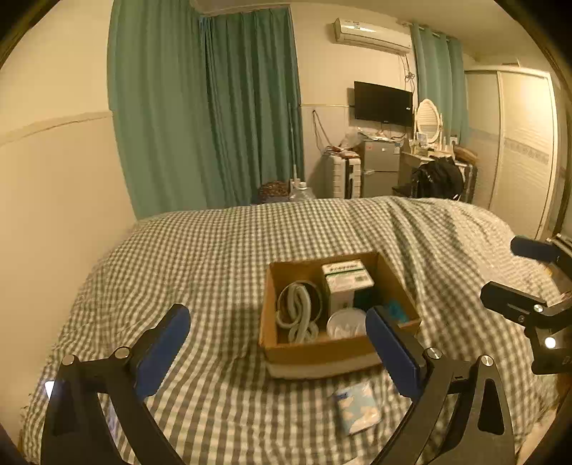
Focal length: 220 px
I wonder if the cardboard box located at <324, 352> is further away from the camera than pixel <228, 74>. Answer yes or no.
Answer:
No
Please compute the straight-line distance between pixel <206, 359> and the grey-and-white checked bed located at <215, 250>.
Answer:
Roughly 331 millimetres
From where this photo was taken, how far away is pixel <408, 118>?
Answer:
Roughly 1804 millimetres
